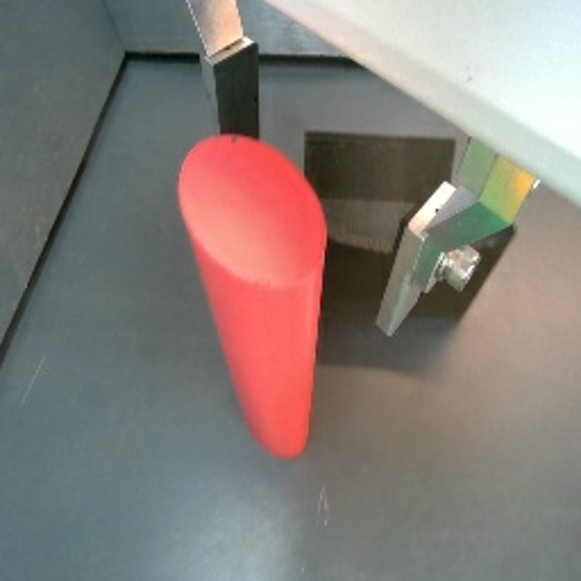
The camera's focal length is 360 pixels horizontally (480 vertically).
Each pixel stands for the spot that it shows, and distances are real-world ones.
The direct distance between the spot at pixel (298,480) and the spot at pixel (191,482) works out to 66 mm.
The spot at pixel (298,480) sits 218 mm from the camera.
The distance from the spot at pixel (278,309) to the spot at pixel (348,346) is 162 mm.
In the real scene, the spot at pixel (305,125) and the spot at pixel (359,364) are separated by 190 mm, point to point.
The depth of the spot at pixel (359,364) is 247 mm.
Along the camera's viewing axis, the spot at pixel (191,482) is 218 mm out.
